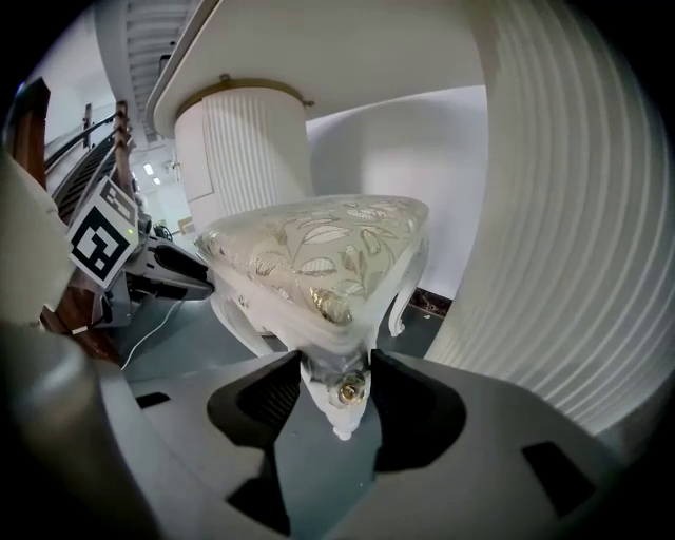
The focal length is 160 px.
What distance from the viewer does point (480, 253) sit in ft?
0.941

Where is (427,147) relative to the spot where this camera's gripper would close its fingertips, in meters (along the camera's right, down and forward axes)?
(0.244, -0.381, 0.214)

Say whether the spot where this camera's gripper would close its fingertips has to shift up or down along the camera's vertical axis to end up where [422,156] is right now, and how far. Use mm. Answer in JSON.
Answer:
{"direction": "up", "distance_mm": 363}

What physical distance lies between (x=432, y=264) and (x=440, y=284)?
66mm

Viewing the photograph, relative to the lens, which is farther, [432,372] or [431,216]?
[431,216]

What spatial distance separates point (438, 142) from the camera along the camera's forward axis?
0.298 metres

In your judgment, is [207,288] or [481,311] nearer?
[207,288]

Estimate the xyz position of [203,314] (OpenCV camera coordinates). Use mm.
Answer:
(-659, 209, 635)

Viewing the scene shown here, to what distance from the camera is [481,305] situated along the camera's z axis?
0.308 m

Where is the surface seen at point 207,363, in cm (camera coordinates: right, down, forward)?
(-45.2, 31.7, 41.9)

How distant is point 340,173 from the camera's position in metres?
0.531

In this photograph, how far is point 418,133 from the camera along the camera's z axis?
316mm

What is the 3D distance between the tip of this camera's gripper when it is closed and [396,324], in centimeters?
45.4

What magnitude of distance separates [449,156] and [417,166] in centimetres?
9.1

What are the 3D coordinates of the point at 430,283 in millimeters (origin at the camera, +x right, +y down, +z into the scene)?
(302, 35, 469)

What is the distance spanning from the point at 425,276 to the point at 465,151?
1.222 feet

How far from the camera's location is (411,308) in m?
0.575

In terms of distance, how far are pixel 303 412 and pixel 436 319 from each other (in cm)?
51.5

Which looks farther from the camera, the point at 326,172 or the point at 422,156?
the point at 326,172

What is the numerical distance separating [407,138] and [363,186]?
0.202 meters

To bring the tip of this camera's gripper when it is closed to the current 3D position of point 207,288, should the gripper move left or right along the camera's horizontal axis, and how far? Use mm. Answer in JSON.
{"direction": "left", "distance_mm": 169}

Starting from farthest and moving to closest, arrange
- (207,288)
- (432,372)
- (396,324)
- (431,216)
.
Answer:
(396,324) → (431,216) → (207,288) → (432,372)

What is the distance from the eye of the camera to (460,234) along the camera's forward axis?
33.7 centimetres

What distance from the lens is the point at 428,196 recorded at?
380mm

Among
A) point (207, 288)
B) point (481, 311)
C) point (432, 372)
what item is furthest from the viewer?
point (481, 311)

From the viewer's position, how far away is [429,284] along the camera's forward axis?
0.474m

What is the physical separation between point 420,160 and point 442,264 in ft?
0.972
